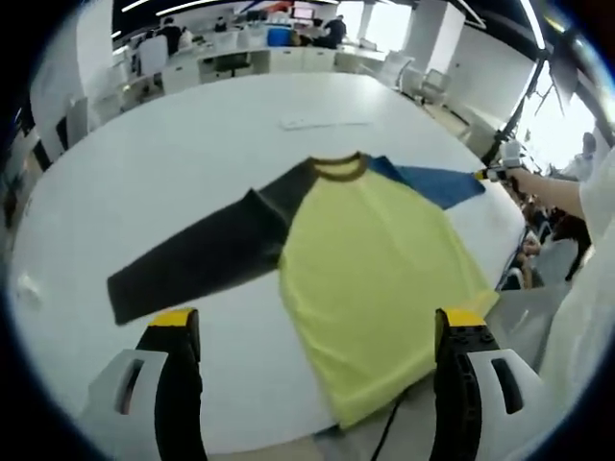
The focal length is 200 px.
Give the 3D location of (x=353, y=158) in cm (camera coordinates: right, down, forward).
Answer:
(8.2, -14.5, 42.9)

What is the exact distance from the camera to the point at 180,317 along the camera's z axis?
86 mm

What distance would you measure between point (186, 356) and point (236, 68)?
3352mm

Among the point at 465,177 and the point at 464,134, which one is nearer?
the point at 465,177

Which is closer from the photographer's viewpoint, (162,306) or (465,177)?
(162,306)

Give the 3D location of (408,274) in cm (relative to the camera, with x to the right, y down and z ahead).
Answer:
(14.6, 7.8, 29.1)

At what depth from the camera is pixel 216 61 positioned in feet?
6.582

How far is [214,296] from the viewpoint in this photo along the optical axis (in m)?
0.235

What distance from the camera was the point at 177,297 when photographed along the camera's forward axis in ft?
0.721

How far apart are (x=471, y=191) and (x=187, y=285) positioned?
0.690m

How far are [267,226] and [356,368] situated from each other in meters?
0.238

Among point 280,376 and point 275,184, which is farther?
point 275,184

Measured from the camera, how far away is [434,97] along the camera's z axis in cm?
251.7

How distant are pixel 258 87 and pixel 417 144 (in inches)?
24.58

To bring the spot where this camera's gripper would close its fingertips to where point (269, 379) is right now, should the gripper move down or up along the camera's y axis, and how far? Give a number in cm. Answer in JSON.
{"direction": "down", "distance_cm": 13.5}

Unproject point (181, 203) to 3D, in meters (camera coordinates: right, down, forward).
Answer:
(-0.242, -0.038, 0.308)

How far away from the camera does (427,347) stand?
22.6cm

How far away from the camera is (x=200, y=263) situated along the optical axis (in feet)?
0.832

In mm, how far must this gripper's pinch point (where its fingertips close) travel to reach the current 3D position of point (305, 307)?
133

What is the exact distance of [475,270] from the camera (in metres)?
0.310

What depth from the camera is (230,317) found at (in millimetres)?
224

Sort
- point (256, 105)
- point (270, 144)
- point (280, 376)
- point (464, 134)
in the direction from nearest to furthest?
point (280, 376) → point (270, 144) → point (256, 105) → point (464, 134)

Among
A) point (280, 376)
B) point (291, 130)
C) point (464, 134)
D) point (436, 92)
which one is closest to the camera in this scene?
point (280, 376)

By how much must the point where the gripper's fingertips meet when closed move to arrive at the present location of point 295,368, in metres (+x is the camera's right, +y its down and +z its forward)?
(-0.022, 0.123, 0.076)

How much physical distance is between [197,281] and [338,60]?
318.1cm

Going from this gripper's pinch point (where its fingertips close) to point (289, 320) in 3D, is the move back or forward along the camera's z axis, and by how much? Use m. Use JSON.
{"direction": "forward", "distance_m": 0.111}

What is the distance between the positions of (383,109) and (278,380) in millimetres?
846
